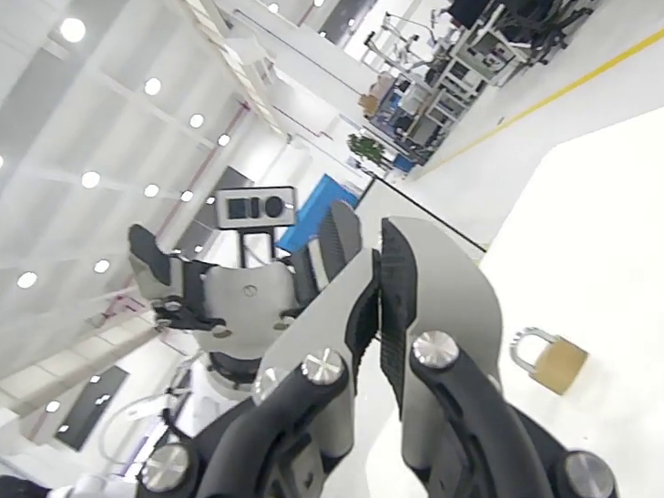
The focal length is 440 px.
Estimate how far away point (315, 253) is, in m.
0.278
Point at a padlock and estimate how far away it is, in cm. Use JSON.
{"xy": [550, 361], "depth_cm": 36.8}
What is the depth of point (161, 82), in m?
5.155
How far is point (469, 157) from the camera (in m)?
4.835
